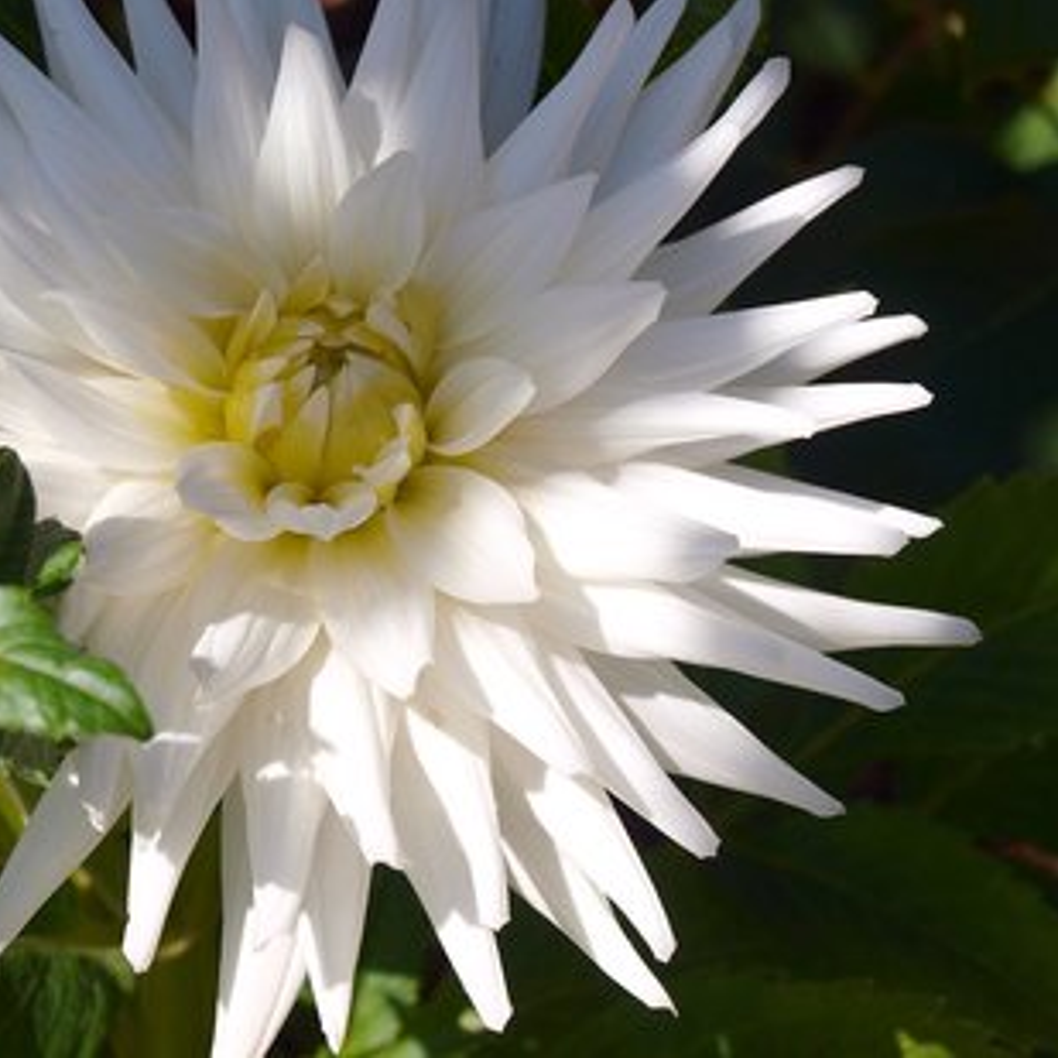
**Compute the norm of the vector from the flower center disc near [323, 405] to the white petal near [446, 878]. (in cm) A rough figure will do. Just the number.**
6

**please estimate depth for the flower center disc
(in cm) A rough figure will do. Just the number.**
40

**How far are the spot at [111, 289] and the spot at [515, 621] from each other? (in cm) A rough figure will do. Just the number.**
6

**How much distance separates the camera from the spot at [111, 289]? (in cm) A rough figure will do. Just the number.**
39

